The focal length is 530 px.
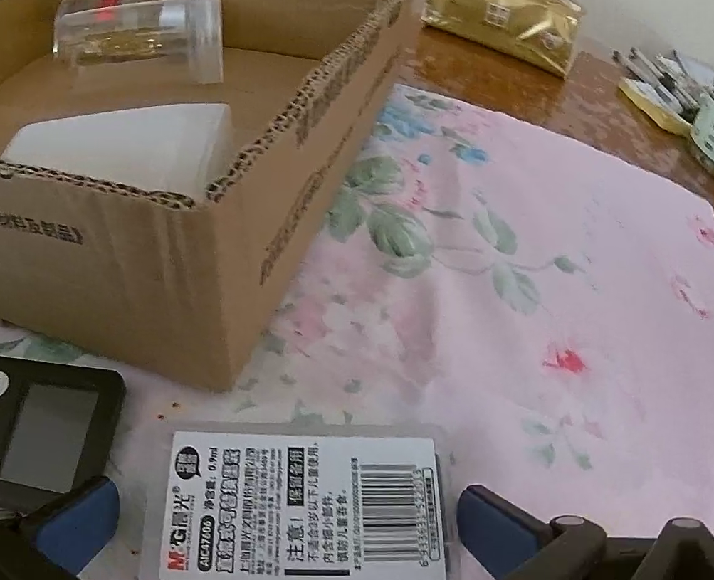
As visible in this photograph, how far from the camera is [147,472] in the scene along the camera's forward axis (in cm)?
14.2

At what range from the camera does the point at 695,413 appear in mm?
185

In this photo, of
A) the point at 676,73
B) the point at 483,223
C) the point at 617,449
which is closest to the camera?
the point at 617,449

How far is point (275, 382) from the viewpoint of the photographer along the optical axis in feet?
0.55

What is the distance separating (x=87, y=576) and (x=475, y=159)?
0.846 feet

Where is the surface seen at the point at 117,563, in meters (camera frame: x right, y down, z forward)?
(-0.066, 0.075, 0.122)

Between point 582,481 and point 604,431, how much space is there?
0.93 inches

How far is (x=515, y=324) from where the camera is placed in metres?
0.20

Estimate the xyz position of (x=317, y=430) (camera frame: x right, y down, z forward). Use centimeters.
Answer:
(-1.2, 4.3, 15.7)

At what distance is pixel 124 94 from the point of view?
0.27 m

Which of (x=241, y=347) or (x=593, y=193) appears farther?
(x=593, y=193)

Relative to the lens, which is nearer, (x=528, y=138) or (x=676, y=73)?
(x=528, y=138)

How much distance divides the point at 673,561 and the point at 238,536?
0.11m

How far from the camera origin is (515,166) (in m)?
0.28

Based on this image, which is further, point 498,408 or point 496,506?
point 498,408

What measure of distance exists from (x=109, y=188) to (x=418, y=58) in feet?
1.06

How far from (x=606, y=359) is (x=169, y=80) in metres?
0.26

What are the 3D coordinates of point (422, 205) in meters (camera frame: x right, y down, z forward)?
(0.030, -0.039, 0.242)

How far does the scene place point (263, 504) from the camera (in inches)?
5.34

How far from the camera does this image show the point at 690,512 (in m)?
0.15

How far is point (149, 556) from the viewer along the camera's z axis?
0.411ft

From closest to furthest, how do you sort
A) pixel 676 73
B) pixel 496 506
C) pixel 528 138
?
pixel 496 506
pixel 528 138
pixel 676 73

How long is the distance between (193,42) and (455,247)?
6.50 inches
